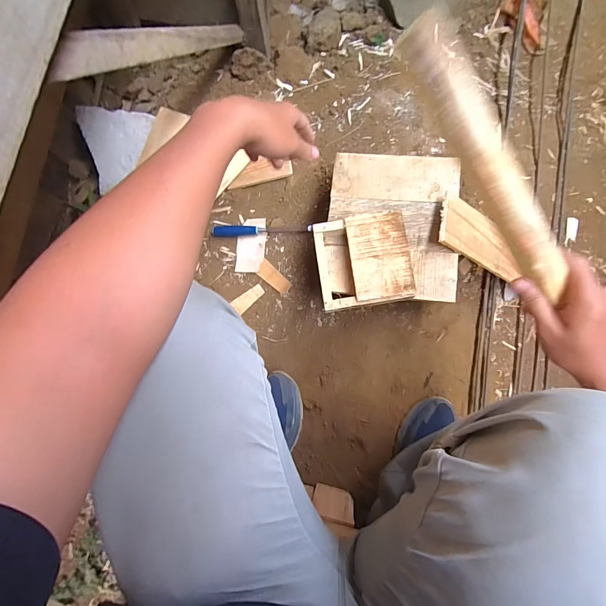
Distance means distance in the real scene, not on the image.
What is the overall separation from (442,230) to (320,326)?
0.29 metres

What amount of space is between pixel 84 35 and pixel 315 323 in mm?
533

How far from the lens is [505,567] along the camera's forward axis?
21.3cm

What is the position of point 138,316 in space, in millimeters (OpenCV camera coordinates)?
(-108, 9, 222)

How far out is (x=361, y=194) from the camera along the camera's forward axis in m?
0.62

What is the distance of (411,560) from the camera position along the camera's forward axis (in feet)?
0.94

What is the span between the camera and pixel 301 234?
73.8cm

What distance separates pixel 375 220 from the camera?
57.2cm

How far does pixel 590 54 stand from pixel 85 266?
129.5 centimetres

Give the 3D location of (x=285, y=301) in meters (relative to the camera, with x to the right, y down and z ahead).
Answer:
(-0.038, -0.003, 0.724)

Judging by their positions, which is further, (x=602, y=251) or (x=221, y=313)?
(x=602, y=251)

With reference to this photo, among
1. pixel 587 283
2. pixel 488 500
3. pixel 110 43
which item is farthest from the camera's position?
pixel 110 43

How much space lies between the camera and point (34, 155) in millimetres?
644

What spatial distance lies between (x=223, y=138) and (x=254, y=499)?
32.0 cm

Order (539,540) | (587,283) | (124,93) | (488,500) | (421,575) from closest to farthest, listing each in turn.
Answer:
(539,540), (488,500), (421,575), (587,283), (124,93)

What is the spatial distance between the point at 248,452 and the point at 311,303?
1.402 ft

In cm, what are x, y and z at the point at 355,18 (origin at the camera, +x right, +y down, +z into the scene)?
(13.4, -71.9, 85.8)

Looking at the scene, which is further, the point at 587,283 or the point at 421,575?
the point at 587,283

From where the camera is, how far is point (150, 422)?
10.10 inches

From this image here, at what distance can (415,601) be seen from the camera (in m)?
0.28

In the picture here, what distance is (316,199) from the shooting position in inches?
29.13

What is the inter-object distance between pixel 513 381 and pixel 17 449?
0.80 meters
